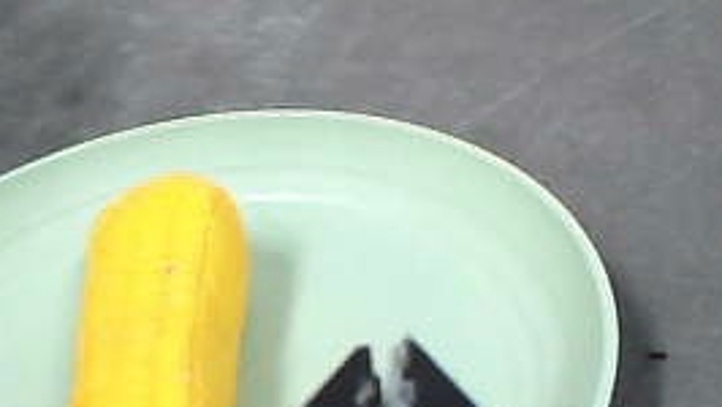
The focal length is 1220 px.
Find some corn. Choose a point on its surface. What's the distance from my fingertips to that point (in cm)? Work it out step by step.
Where the fingertips would meet: pixel (387, 376), depth ≈ 13.4 cm
Corn: pixel (164, 286), depth ≈ 29.0 cm
Forward = object depth − fingertip depth = 29.0 − 13.4 = 15.6 cm
Right of the fingertips ≈ -5.3 cm
Down from the fingertips ≈ 0.9 cm
Straight-line distance = √(forward² + right² + down²) = √(15.6² + (-5.3)² + 0.9²) = 16.5 cm
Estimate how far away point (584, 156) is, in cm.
39.0
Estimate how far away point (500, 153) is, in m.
0.40
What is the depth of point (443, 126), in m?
0.41
